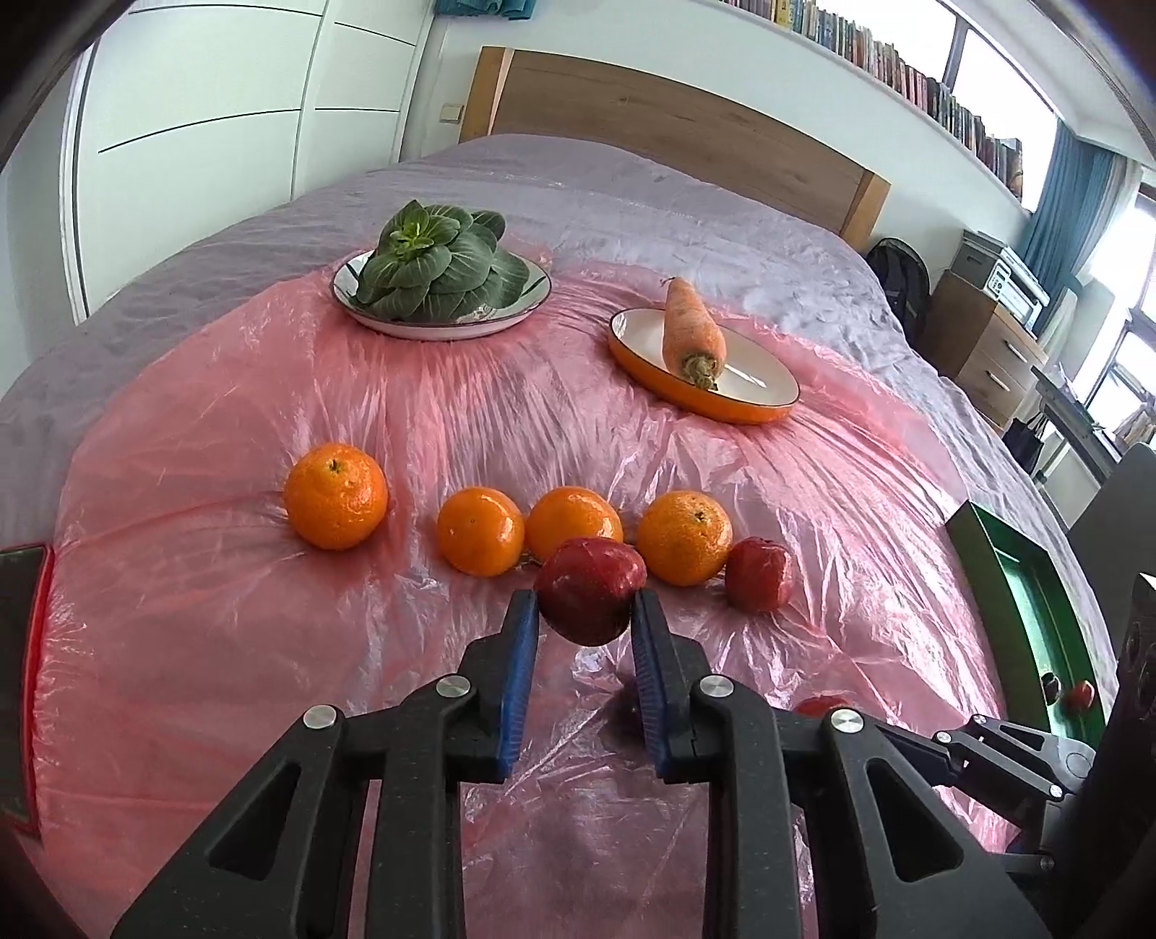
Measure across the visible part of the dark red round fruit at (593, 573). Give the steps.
Real size ≈ 3.2 cm
Edges: (566, 639), (608, 538)
Apparent size = √((608 − 566)² + (639 − 538)²) = 109 px
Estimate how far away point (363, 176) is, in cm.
65.3
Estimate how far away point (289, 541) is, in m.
0.155
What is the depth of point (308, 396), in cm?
19.9
